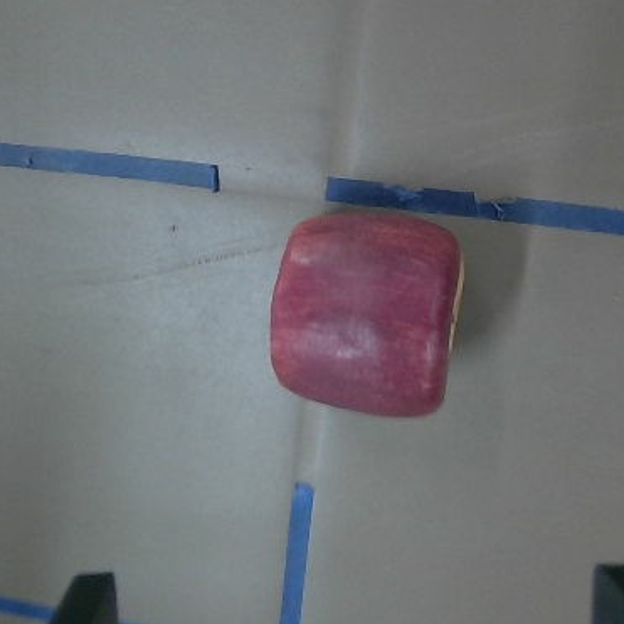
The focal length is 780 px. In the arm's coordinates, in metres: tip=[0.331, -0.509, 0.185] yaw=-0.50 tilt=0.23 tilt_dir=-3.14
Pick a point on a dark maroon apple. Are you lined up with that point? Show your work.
Dark maroon apple: pixel (369, 283)
Spot straight below the gripper: (393, 398)
Offset right in the image ≈ -0.008 m
Offset up in the image ≈ 0.040 m
Image right, in the arm's axes = (cos(yaw), sin(yaw)) = (cos(-0.50), sin(-0.50)) = (0.878, -0.479)
Image up, in the arm's axes = (-sin(yaw), cos(yaw)) = (0.479, 0.878)
Move = offset right × image right + offset up × image up = -0.008 × (0.878, -0.479) + 0.040 × (0.479, 0.878) = (0.012, 0.039) m
Target = tip + move = (0.331, -0.509) + (0.012, 0.039) = (0.343, -0.470) m
Distance to move = √(0.012² + 0.039²) = 0.041 m
Lined up (within 0.02 m)? 0.041 ≥ 0.02, so no
